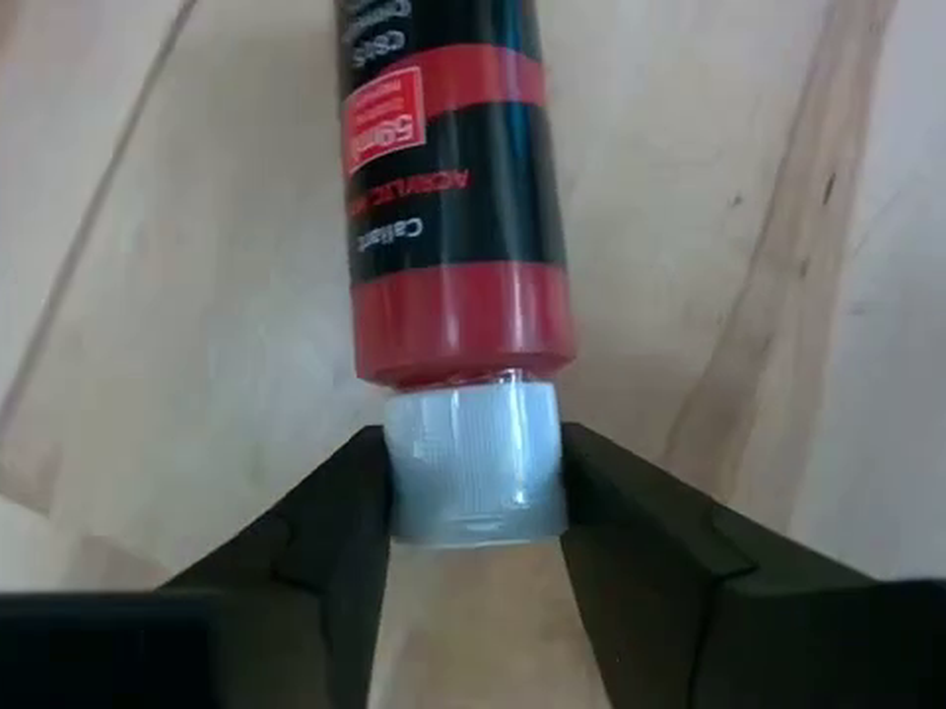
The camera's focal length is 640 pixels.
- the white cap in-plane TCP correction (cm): 0.4 left and 1.3 up
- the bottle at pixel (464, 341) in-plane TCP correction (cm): 0.5 left and 2.6 up
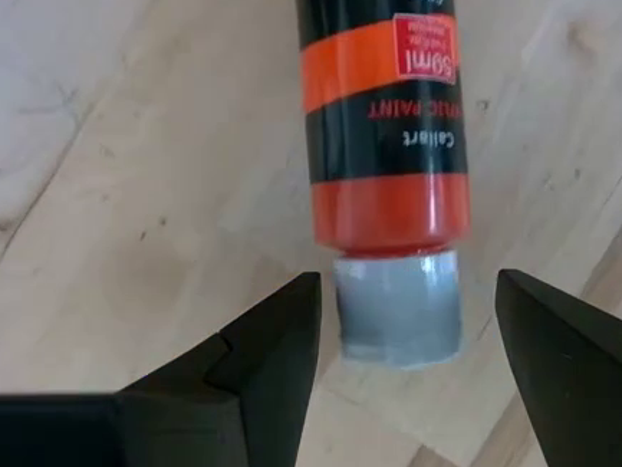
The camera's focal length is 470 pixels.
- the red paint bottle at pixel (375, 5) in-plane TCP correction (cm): 1.0 left and 6.2 up
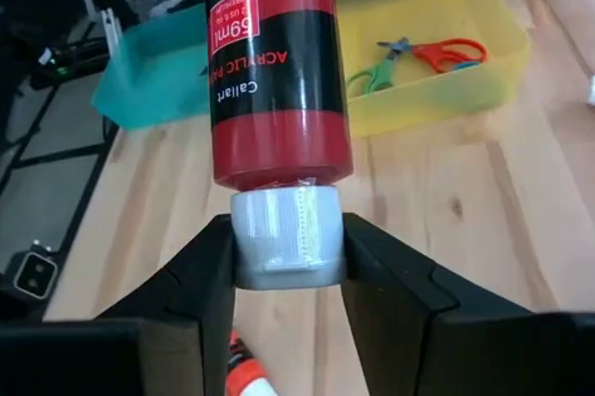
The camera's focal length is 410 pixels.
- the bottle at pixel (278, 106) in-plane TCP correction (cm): 0.6 left and 3.7 up
